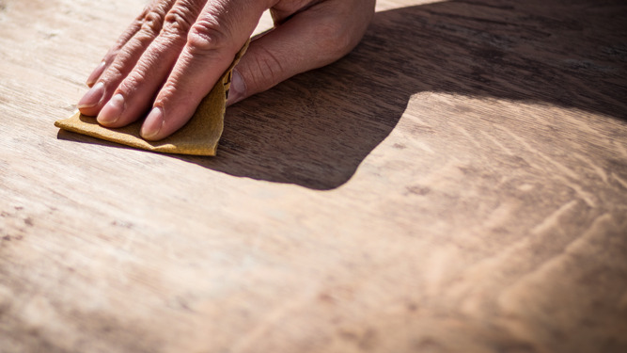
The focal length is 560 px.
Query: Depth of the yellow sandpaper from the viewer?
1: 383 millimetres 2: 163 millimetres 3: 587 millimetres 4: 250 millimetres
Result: 4
